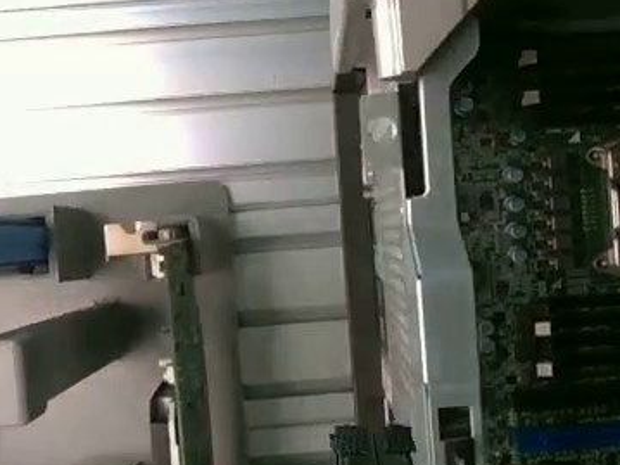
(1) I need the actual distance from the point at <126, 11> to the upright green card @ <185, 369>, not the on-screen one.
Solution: 0.200 meters
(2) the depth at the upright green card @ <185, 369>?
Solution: 0.305 meters
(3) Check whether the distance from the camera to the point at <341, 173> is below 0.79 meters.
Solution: yes
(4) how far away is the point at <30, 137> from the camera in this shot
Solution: 0.374 meters
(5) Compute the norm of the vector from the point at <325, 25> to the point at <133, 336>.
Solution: 0.197 meters
